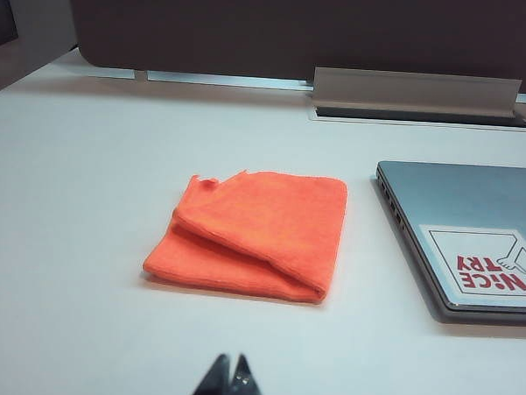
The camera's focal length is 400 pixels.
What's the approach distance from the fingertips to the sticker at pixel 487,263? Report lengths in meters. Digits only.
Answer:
0.199
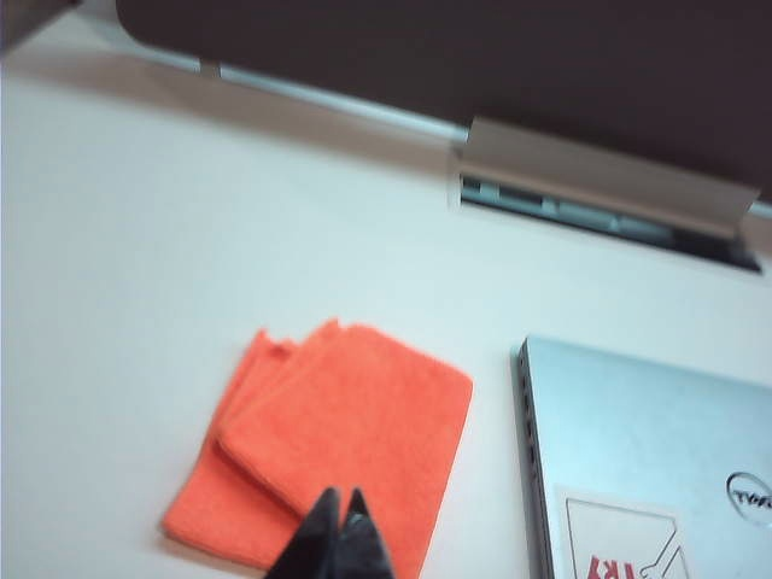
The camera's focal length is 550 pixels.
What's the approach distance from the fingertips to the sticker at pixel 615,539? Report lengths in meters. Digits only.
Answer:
0.164
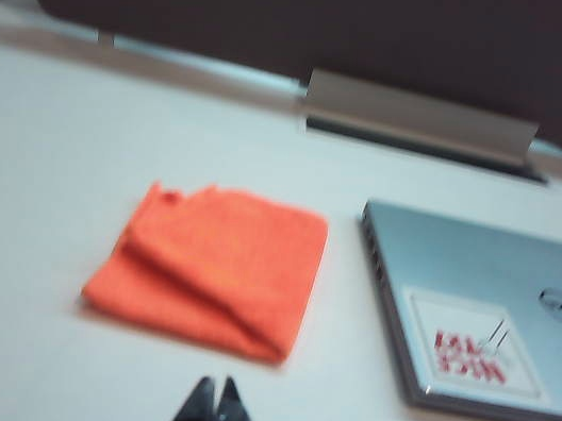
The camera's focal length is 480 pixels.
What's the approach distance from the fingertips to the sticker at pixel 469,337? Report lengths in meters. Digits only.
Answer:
0.203
